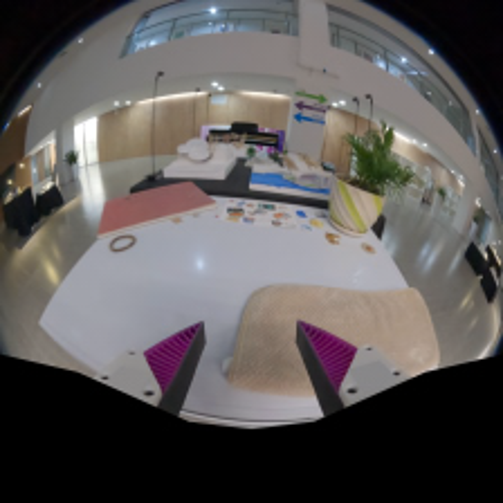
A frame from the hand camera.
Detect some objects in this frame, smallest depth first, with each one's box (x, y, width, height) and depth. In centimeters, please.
1. beige cloth mat: [227, 285, 213, 110], 22.8 cm
2. green potted plant: [328, 121, 87, 115], 45.4 cm
3. striped plant pot: [328, 177, 56, 59], 47.3 cm
4. pink book: [99, 182, 117, 56], 50.7 cm
5. black chair: [371, 213, 15, 27], 76.2 cm
6. black chair: [231, 121, 27, 14], 329.4 cm

